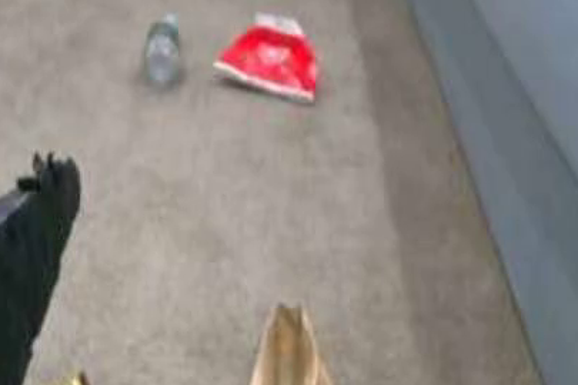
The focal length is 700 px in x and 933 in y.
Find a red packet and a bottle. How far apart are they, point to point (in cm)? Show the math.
Red packet: pixel (270, 56), depth ~ 112.0 cm
Bottle: pixel (166, 42), depth ~ 108.6 cm
Offset across the image ~ 16.1 cm
Depth offset = 112.0 - 108.6 = 3.4 cm
Straight-line distance = sqrt(offset across the image**2 + depth offset**2) = sqrt(16.1**2 + 3.4**2) = 16.5 cm
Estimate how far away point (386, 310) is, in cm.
75.4
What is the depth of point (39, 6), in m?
1.317
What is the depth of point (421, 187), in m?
0.945
